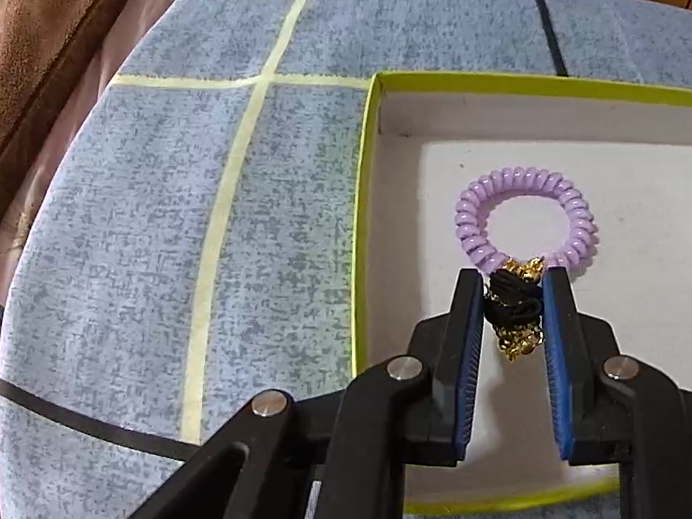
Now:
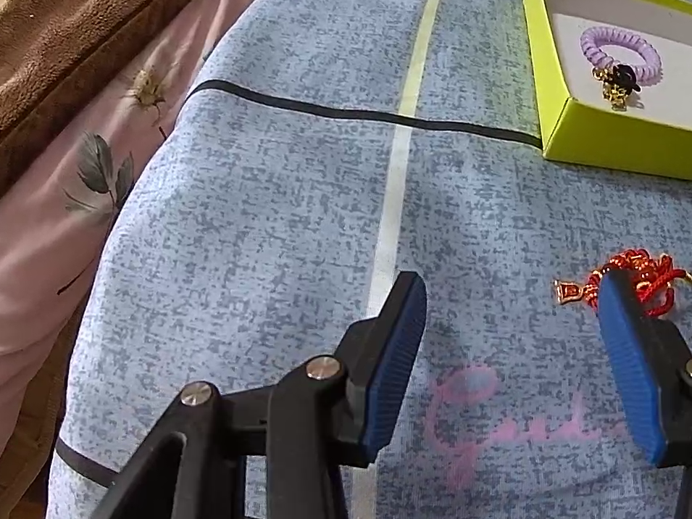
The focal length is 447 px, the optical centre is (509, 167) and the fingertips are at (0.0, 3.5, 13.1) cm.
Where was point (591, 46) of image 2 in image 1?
[470, 230]
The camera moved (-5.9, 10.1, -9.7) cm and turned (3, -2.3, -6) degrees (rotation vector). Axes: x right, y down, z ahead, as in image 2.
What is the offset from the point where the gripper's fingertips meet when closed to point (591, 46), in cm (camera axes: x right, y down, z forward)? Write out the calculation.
Match in image 1: (470, 230)
Lens distortion: small
Without the rotation = (470, 230) rotated by (-3, 2.3, 6) degrees = (480, 250)
Shift in y = 250 − 46 = 204 px
Pixels from centre = 250 − 167 = 83 px
Depth = (focal length × move down − pixels from centre × move ahead) / shift = (447 × 10.1 − 83 × (-9.7)) / 204 = (4514.7 − (-805.1)) / 204 = 5319.8 / 204 = 26.1 cm
Right of the camera ≈ 5.0 cm
Down from the camera ≈ -7.4 cm
From the fingertips = (right, down, depth) − fingertips = (5.0, -7.4, 26.1) − (0.0, 3.5, 13.1) = (5.0, -10.9, 13.0) cm
Is that point where the fingertips would close? no
